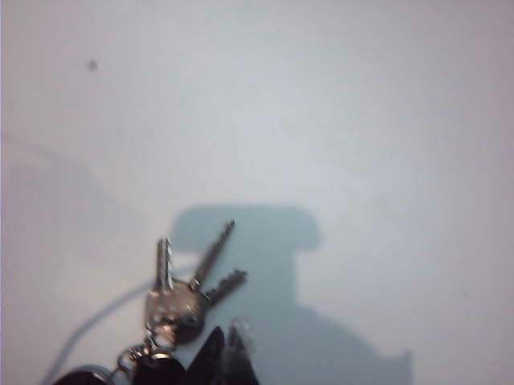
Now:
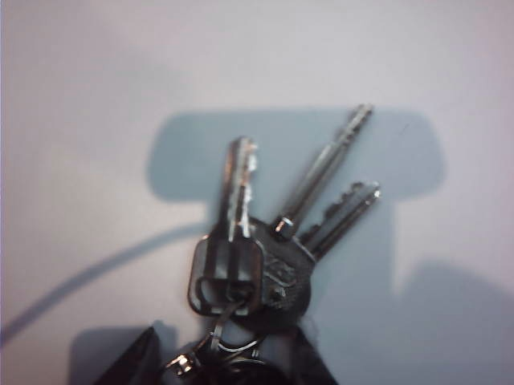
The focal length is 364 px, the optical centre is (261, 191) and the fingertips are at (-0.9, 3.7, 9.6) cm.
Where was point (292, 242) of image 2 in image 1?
[200, 292]
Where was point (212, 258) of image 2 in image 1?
[155, 302]
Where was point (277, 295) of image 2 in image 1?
[192, 319]
